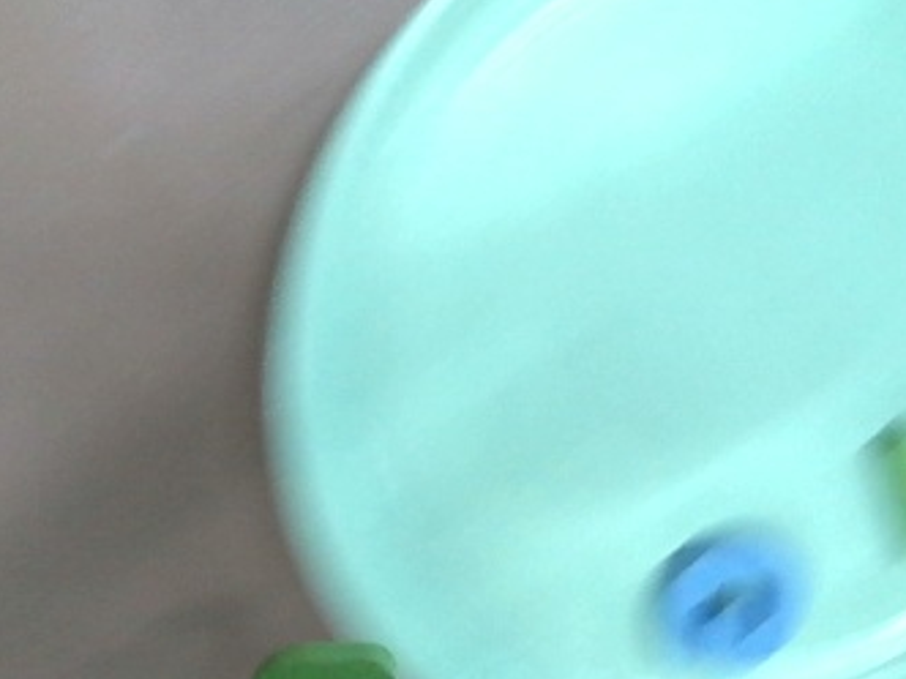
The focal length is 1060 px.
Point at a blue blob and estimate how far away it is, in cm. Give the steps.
Position in the image: (732, 604)
Edges: (659, 599), (806, 599)
Span in pixels = 806 - 659 = 147 px
True span: about 3.3 cm
Depth = focal length * true span / span in pixels = 1060 * 3.3 / 147 = 23.8 cm
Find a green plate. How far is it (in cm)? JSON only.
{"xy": [828, 121], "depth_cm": 20.7}
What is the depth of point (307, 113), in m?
0.202
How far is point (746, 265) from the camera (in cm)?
21.4
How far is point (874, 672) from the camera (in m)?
0.235
